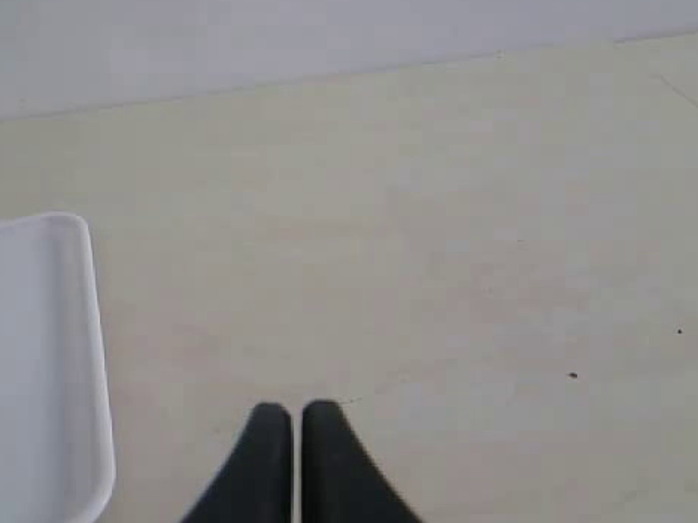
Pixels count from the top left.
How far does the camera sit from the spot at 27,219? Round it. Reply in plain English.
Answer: Estimated at 19 in.
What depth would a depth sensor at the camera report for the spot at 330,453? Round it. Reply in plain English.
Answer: Depth: 4 in.
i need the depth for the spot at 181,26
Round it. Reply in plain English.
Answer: It's about 23 in away.
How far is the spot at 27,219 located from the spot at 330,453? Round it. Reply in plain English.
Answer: It comes to 17 in.
